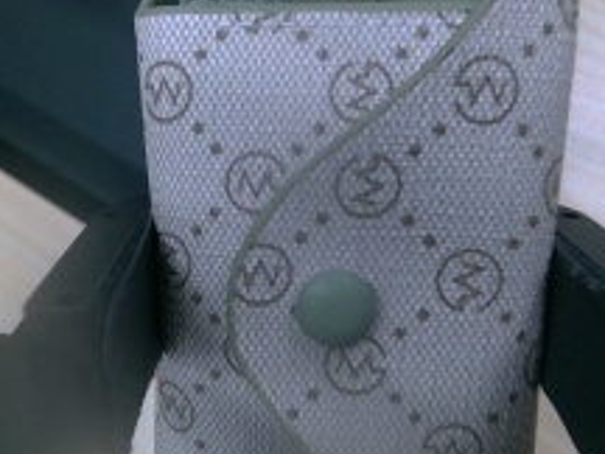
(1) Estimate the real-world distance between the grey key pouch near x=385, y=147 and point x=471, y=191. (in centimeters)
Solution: 1.2 cm
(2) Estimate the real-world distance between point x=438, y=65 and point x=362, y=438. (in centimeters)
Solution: 5.1 cm
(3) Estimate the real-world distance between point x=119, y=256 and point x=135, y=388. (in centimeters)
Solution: 1.7 cm
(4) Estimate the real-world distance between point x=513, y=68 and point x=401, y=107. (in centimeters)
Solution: 1.4 cm
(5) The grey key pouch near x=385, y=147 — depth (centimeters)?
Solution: 7.6 cm
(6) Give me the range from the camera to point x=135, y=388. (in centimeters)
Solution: 8.0 cm
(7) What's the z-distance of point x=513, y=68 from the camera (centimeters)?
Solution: 7.3 cm
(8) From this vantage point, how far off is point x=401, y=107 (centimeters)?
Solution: 7.5 cm
